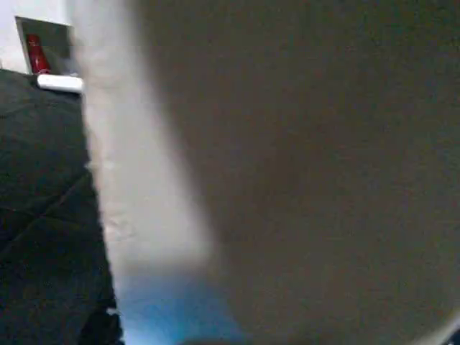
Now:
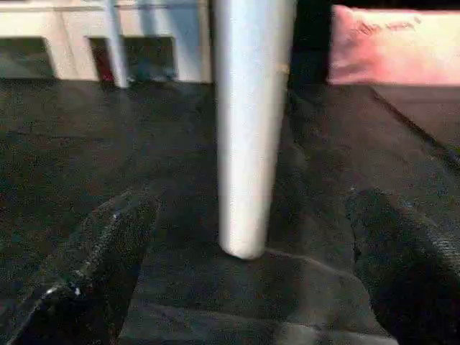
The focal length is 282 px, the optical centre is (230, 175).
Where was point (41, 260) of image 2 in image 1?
out of view
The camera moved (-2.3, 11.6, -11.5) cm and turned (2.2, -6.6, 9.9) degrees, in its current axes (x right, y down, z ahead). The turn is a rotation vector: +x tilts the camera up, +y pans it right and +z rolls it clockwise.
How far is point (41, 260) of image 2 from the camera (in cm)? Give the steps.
In image 1: out of view, so can't triangulate
Depth ≈ 20.7 cm
